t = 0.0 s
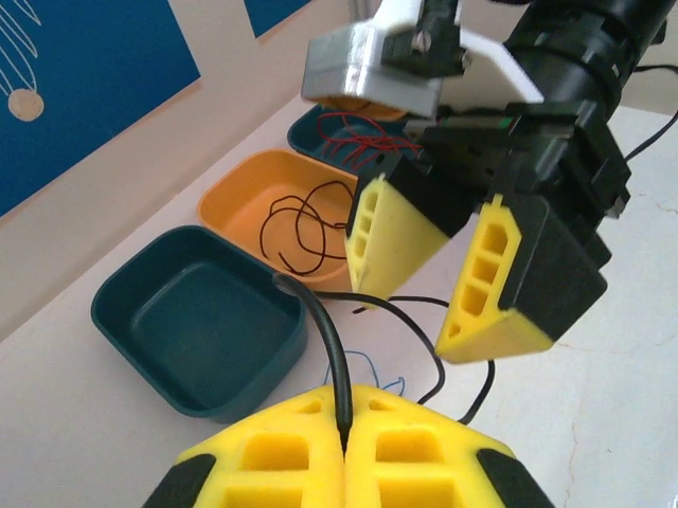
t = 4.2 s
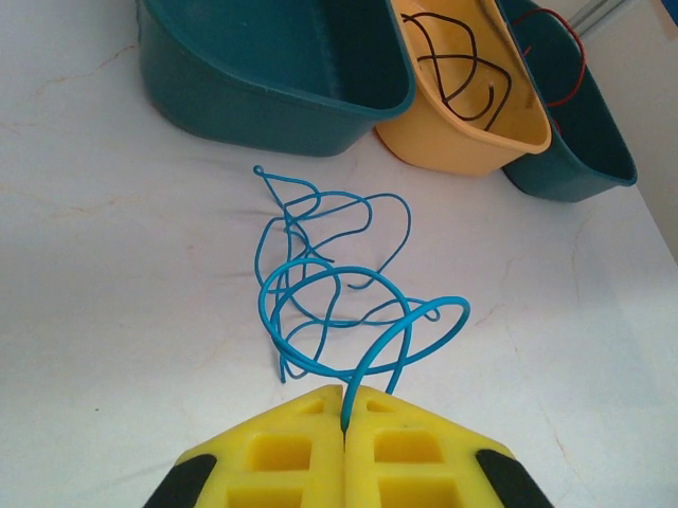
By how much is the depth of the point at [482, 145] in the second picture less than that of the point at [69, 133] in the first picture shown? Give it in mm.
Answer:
216 mm.
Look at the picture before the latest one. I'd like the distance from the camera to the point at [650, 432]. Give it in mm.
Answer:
361 mm.
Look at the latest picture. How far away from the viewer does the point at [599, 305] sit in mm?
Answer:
419 mm.
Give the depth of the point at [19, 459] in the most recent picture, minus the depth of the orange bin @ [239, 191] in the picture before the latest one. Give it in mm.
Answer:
-451 mm.
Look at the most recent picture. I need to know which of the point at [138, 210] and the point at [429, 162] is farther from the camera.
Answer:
The point at [429, 162].
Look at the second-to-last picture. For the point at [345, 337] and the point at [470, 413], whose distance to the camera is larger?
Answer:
The point at [345, 337].
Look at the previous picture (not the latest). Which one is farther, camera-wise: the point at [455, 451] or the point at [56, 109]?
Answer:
The point at [56, 109].
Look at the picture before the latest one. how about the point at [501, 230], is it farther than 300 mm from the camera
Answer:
Nope.
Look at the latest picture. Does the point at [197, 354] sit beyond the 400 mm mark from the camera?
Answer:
Nope.
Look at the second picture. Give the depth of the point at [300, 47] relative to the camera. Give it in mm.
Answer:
317 mm.
